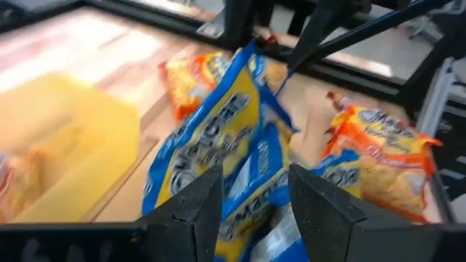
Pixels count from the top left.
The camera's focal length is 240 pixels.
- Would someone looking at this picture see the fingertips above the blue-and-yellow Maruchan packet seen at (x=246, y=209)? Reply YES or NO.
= YES
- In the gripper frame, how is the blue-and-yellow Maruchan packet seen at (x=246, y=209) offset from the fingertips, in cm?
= left: 0.2, then down: 4.9, then forward: 3.7
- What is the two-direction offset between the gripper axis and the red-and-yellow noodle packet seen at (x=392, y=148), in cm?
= right: 17.9, then down: 5.9
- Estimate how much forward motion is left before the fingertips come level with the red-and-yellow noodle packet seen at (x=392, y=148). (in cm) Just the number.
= 16.4
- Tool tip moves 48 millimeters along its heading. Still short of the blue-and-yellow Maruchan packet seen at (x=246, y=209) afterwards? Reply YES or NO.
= NO
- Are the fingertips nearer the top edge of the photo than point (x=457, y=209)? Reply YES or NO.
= YES
